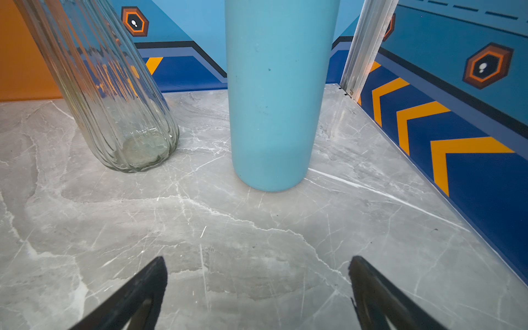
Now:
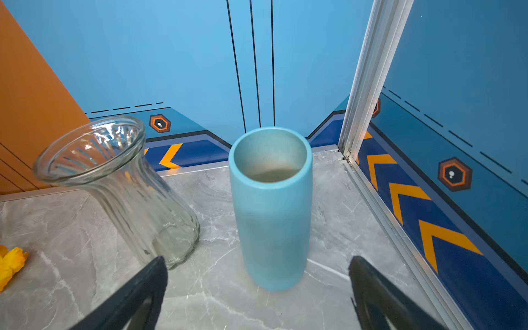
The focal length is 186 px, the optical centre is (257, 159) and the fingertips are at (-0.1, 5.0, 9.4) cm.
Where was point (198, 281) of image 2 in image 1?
[173, 185]
